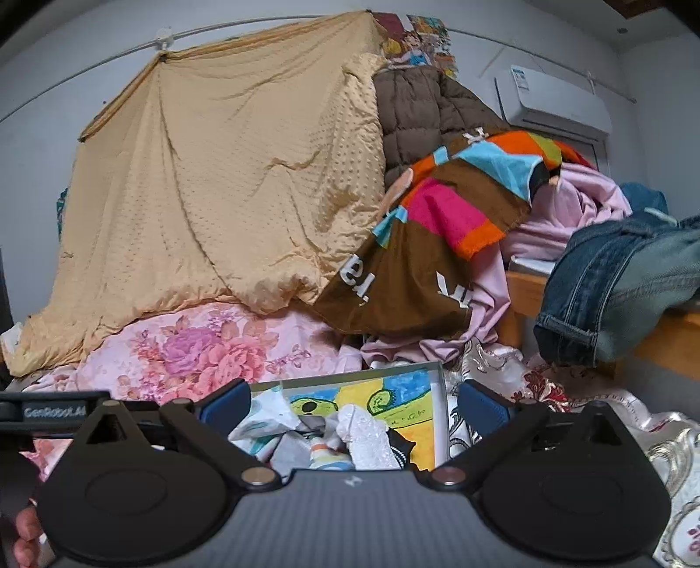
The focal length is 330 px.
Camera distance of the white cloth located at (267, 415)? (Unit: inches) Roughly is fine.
12 in.
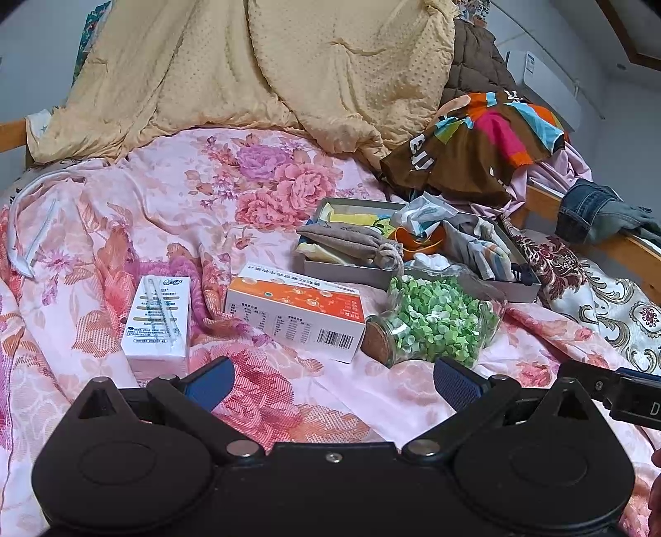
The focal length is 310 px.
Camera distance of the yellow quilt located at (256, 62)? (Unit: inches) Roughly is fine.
29 in.
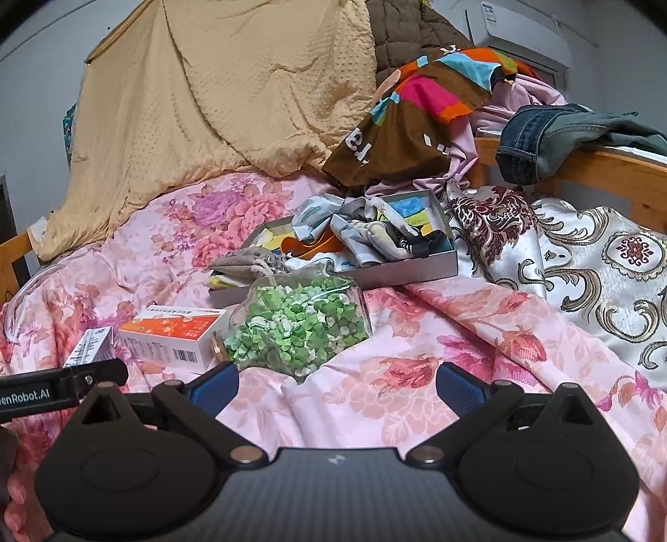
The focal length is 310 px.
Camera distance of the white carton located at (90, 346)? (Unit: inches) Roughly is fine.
12 in.
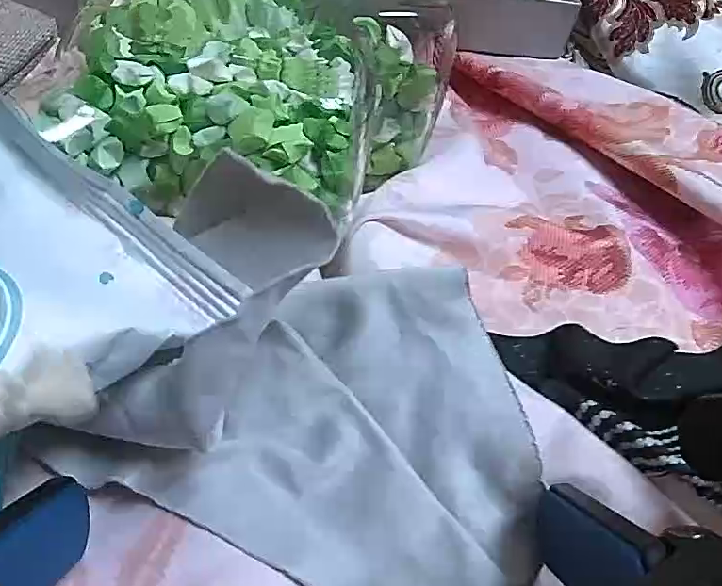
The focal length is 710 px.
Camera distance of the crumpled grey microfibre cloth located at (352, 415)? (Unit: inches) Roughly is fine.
7 in.
